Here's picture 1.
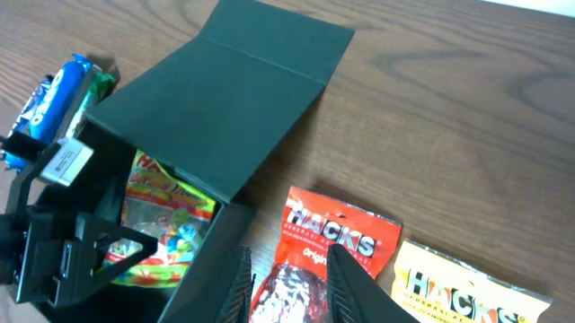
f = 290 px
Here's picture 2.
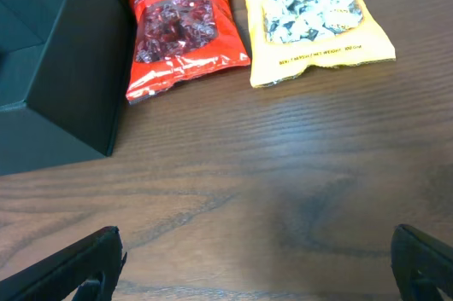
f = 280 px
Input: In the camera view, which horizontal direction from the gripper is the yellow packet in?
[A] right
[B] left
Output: [A] right
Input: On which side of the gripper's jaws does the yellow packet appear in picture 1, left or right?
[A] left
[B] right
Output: [B] right
